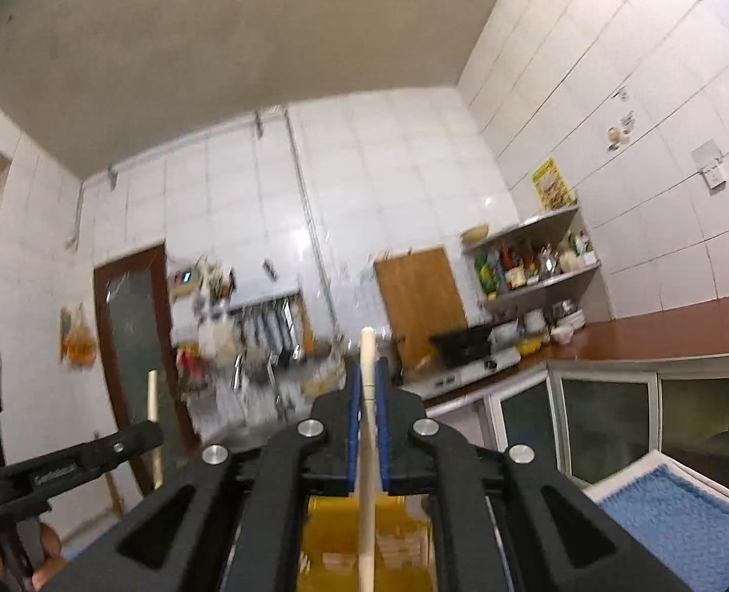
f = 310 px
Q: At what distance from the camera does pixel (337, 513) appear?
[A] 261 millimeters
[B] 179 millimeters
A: [A]
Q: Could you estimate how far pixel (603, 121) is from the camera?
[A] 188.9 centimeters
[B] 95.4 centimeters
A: [B]
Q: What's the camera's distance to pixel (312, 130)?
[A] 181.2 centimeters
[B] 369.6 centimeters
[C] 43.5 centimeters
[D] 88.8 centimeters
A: [A]
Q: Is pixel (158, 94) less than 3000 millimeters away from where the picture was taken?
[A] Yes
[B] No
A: [A]
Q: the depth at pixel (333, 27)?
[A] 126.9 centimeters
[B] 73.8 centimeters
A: [A]
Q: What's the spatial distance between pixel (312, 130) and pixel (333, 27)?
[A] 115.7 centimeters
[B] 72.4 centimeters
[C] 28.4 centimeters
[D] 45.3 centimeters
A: [B]
